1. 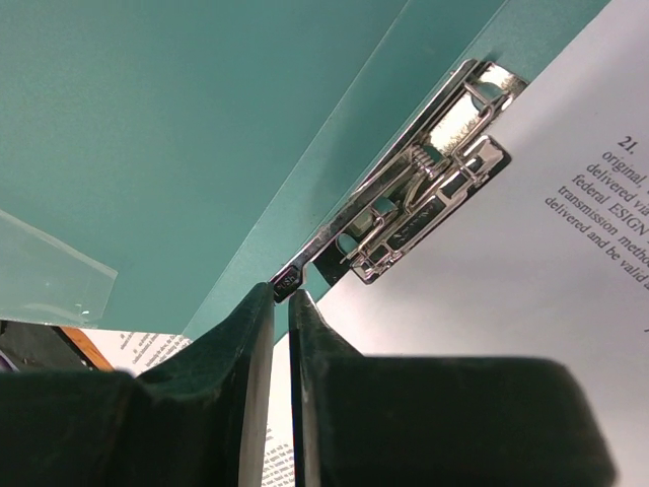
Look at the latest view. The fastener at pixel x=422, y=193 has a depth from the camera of 0.141 meters.
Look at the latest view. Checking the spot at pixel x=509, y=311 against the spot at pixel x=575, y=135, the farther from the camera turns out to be the spot at pixel x=509, y=311.
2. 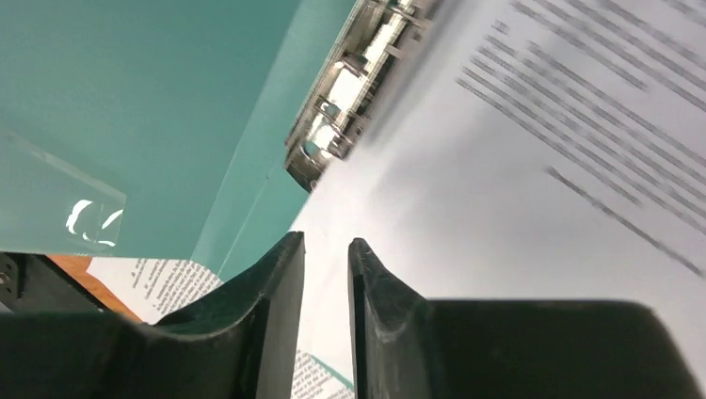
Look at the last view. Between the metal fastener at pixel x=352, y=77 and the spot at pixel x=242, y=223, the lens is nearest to the metal fastener at pixel x=352, y=77.
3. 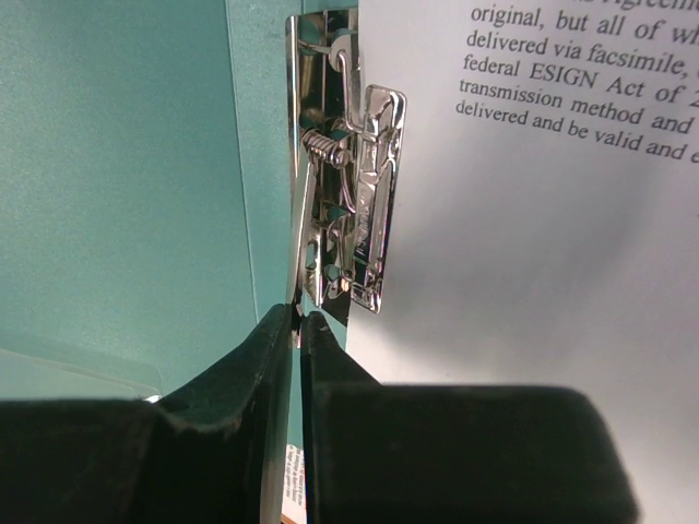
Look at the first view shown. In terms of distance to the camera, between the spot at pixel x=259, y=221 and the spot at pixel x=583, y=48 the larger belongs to the spot at pixel x=259, y=221.
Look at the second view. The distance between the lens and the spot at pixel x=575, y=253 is 0.162 meters.
